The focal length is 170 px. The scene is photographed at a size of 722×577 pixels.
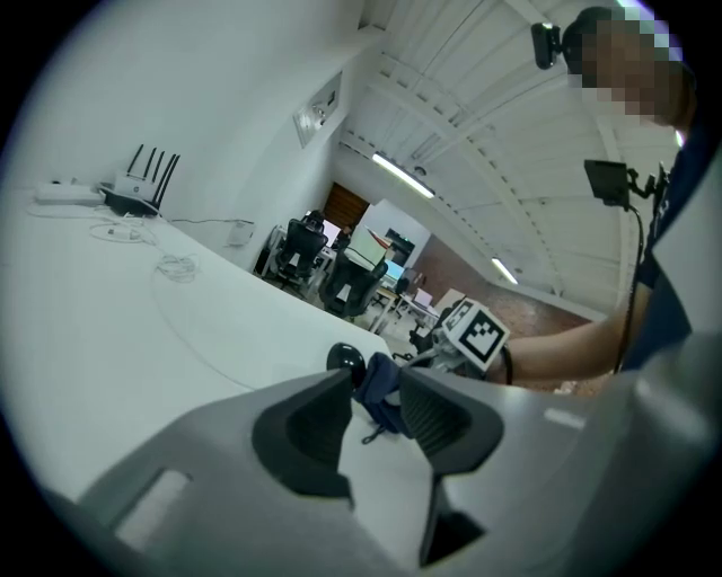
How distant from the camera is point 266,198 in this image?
4.044 ft

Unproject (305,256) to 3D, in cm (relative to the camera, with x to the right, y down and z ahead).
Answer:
(-78.3, -36.5, 201.5)

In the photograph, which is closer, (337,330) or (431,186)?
(337,330)

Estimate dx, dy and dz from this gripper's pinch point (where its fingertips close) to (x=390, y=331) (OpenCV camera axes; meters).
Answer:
(0.405, 0.801, 2.947)

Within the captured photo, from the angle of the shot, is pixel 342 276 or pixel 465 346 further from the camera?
pixel 342 276

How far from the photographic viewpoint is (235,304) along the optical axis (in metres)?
0.307

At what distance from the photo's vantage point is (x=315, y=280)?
99.55 inches

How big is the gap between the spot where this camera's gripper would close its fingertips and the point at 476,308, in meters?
0.158

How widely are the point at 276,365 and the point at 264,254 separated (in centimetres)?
250.7

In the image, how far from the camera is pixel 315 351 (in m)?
0.337

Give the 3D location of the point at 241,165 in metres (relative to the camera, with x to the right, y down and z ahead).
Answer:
(-0.742, -0.711, 0.736)

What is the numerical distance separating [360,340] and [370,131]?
3297 mm

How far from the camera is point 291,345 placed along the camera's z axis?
1.020 feet

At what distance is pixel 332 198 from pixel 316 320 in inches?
187.91

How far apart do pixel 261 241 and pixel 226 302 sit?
165.0 cm

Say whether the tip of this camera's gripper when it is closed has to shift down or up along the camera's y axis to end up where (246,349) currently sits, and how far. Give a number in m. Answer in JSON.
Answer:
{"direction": "down", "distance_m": 0.050}

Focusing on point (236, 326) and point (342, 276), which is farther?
point (342, 276)

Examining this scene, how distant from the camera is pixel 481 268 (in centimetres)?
434.6

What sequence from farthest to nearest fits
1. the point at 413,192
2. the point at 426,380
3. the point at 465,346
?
the point at 413,192, the point at 465,346, the point at 426,380

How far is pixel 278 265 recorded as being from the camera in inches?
77.35

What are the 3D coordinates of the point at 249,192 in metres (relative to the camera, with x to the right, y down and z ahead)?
(-0.812, -0.643, 0.940)

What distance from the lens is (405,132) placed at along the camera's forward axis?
1971mm

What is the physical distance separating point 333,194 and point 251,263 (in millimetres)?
3630

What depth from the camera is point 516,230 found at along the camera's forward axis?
247.2cm

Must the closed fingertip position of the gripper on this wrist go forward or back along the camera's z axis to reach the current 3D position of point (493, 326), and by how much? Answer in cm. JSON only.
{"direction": "forward", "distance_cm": 7.8}

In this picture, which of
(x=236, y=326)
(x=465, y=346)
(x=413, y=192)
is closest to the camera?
(x=465, y=346)

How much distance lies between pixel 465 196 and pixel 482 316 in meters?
3.380
